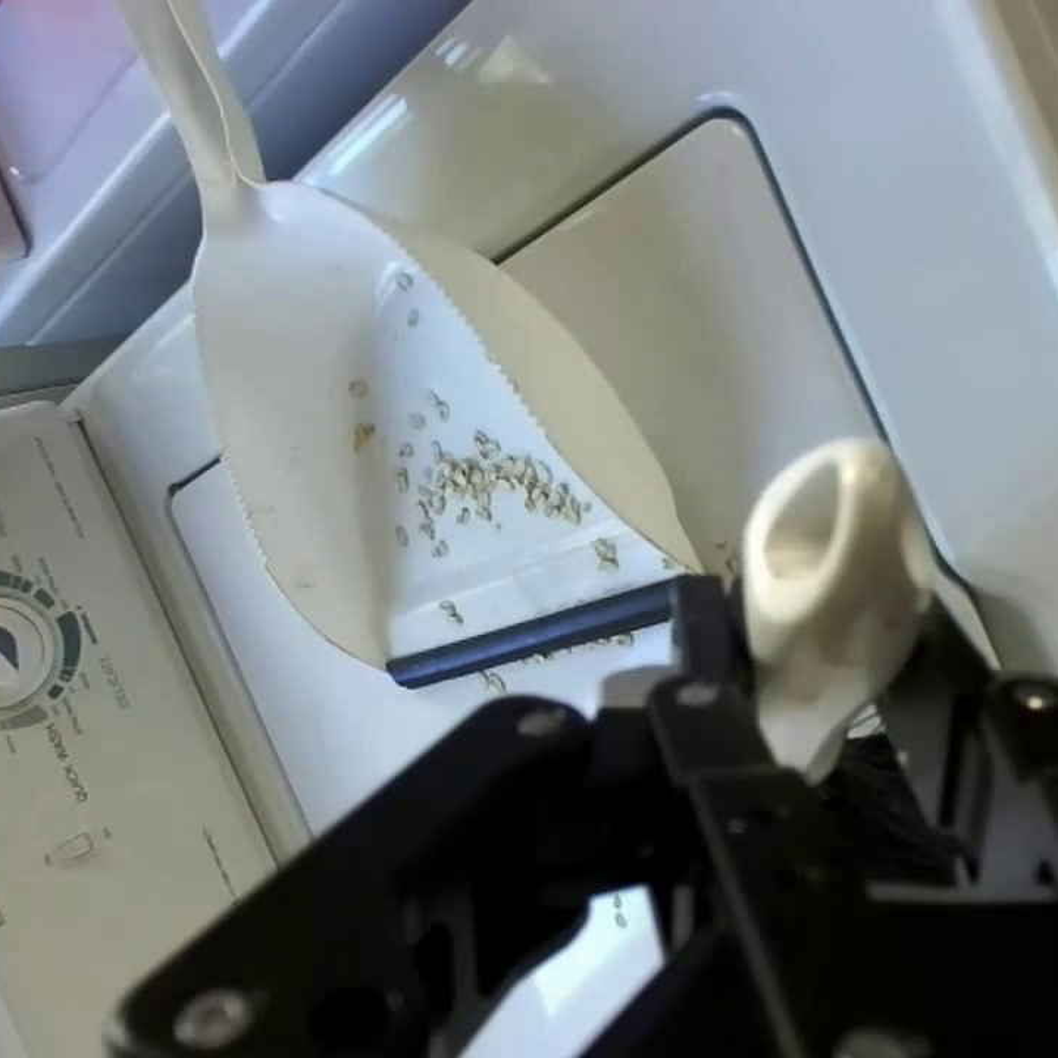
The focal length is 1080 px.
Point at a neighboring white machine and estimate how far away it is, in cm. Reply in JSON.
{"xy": [847, 247], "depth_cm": 35.1}
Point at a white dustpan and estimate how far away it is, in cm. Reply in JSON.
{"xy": [369, 409], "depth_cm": 50.5}
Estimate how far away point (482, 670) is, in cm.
49.9
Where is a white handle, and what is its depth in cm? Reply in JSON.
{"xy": [839, 556], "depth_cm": 14.6}
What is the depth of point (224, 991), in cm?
8.2
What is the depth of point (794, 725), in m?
0.158
